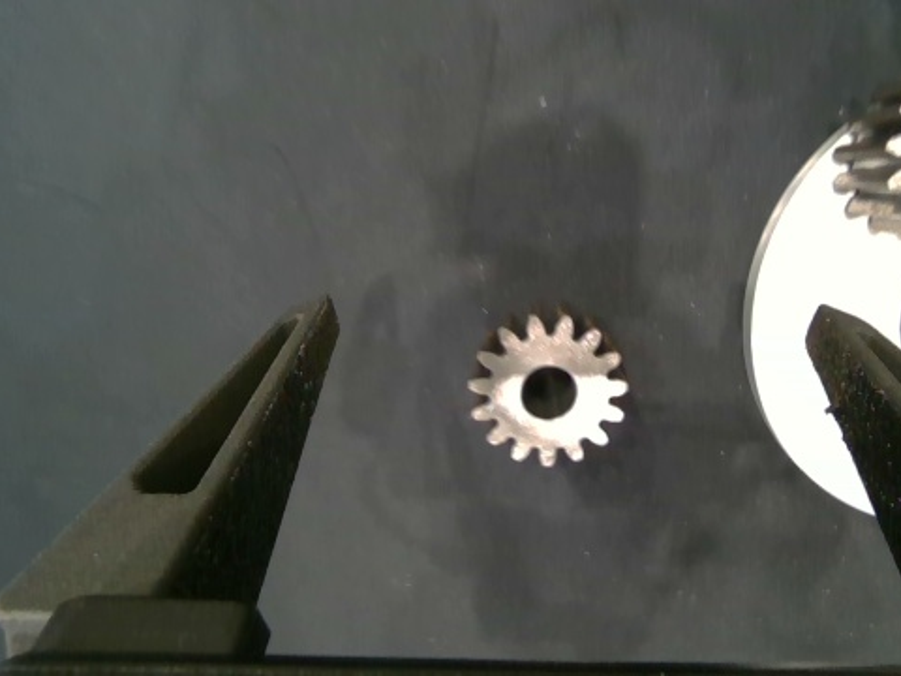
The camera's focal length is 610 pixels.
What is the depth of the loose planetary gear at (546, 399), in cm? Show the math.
Actual span ≈ 4.0 cm
Edges: (537, 449), (561, 316)
Apparent span = √((561 − 537)² + (449 − 316)²) = 135 px
Distance from the camera = focal length × actual span / apparent span = 610 × 4.0 / 135 = 18.1 cm
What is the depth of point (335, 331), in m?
0.124
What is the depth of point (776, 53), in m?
0.169
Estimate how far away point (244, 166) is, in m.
0.176
